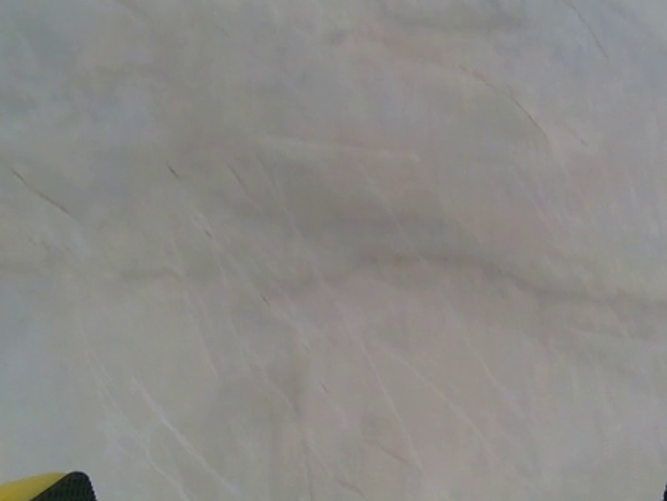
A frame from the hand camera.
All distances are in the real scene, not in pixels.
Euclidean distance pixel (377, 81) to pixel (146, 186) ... 10 cm
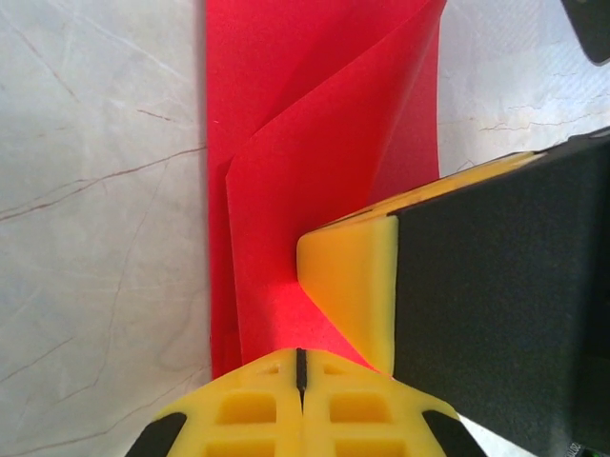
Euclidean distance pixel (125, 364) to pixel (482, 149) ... 16 cm
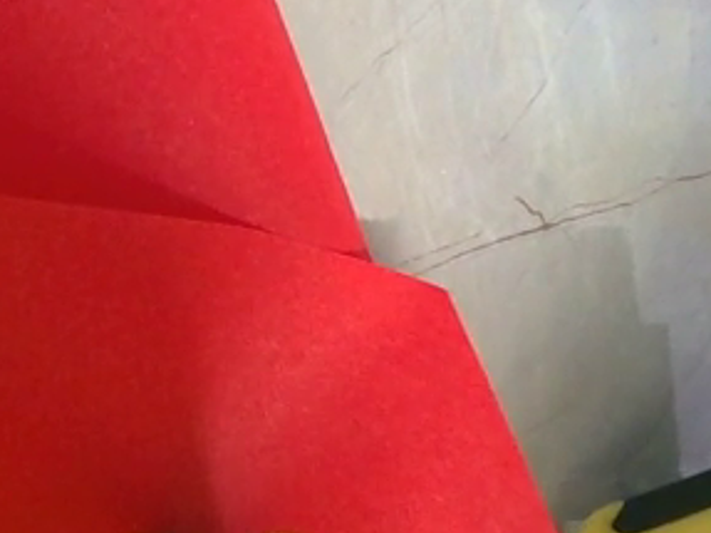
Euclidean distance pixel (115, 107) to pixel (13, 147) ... 1 cm
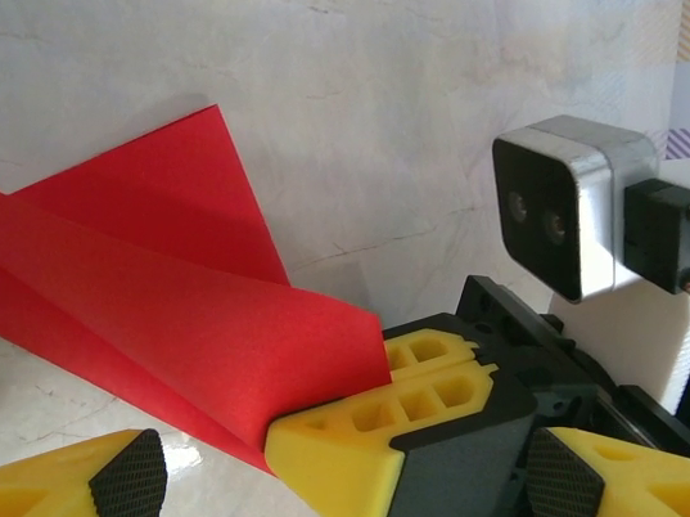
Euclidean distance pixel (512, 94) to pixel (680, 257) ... 18 cm
